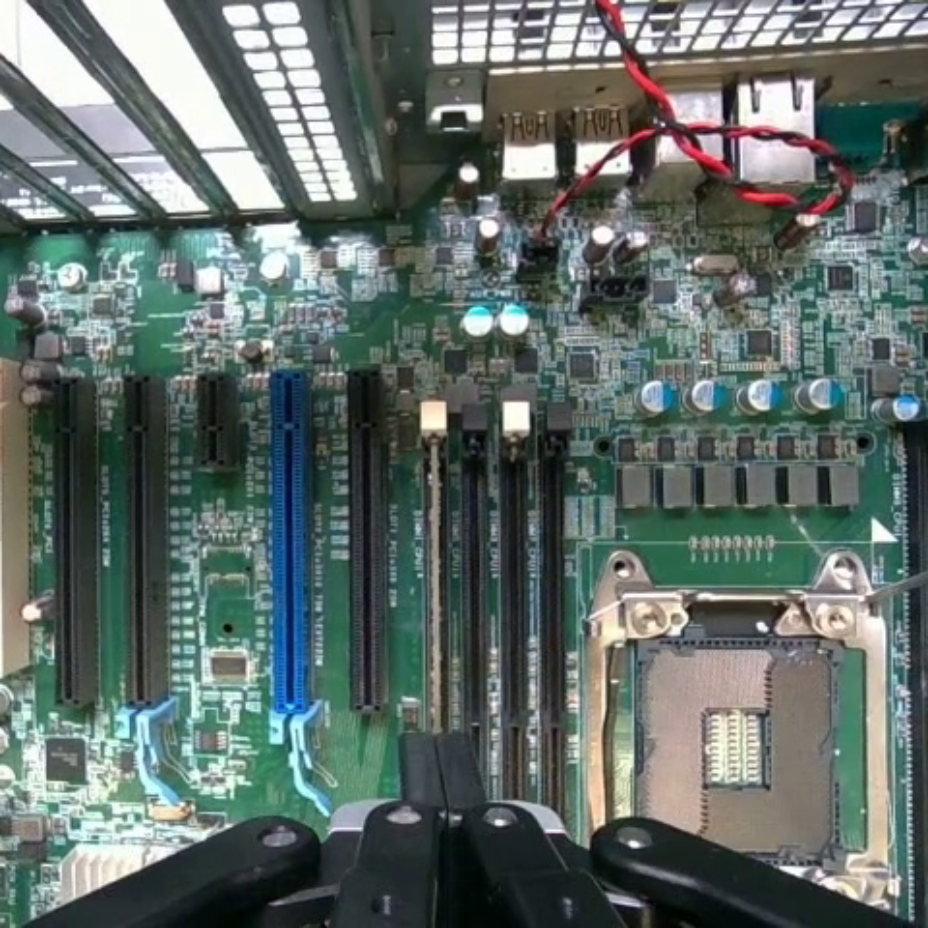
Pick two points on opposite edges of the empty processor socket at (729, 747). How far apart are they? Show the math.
Physical size ≈ 5.0 cm
Edge pixels: (637, 746), (832, 750)
Apparent size = √((832 − 637)² + (750 − 746)²) = 195 px
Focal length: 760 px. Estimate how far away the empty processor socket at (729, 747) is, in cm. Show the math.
Distance = focal length × physical size / apparent size = 760 × 5.0 / 195 = 19.5 cm
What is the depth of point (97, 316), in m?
0.216
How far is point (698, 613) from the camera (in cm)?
19.9
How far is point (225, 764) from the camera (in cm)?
21.1
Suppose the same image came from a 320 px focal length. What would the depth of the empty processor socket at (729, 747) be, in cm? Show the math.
Distance = focal length × physical size / apparent size = 320 × 5.0 / 195 = 8.2 cm
